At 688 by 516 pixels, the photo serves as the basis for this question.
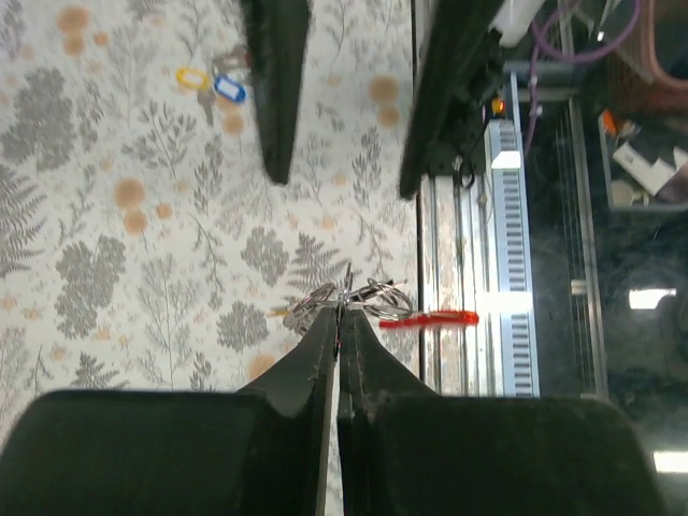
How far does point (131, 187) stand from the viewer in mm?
536

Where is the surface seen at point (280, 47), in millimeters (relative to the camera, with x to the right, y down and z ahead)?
(-15, -48, 92)

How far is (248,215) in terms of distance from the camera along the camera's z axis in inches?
20.61

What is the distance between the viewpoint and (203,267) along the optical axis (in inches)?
20.22

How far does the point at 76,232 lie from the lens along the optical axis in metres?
0.528

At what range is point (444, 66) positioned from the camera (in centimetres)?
8.9

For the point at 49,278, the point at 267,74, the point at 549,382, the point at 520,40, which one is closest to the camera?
the point at 267,74

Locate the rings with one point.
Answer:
(376,295)

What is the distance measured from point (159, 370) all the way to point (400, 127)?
1.384 feet

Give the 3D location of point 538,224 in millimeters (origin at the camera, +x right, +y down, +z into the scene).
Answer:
(233, -48, 507)

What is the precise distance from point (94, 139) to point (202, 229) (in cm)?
20.1

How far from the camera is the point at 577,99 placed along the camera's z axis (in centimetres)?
53.8

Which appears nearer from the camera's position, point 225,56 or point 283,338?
point 283,338

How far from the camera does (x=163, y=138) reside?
0.548 meters

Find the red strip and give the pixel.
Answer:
(430, 318)

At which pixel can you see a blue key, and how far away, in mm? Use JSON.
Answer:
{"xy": [231, 90], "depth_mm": 552}

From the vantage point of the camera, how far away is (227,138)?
0.544 metres

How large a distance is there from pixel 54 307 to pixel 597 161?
701mm

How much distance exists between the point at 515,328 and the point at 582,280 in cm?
10.0

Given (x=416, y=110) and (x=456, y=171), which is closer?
(x=416, y=110)
